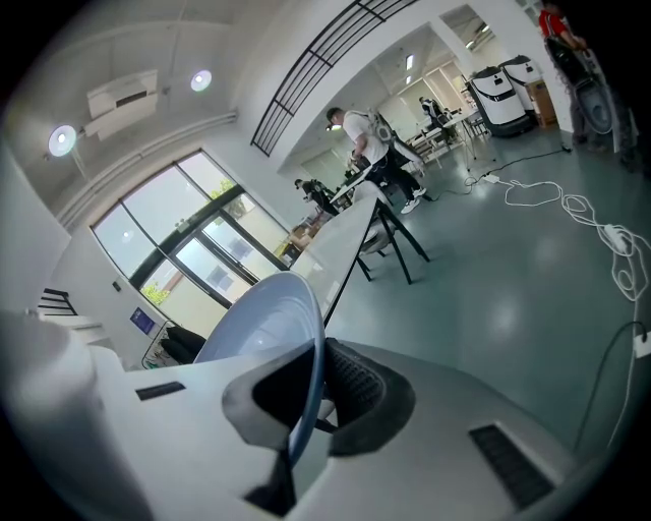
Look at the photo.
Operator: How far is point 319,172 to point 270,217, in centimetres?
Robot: about 292.1 centimetres
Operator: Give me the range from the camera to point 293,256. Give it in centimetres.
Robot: about 389.7 centimetres
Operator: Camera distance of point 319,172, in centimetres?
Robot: about 541.9 centimetres
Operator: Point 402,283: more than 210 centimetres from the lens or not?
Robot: no
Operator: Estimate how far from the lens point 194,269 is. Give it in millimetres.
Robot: about 2665 millimetres
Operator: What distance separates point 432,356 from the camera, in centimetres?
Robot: about 67.4 centimetres
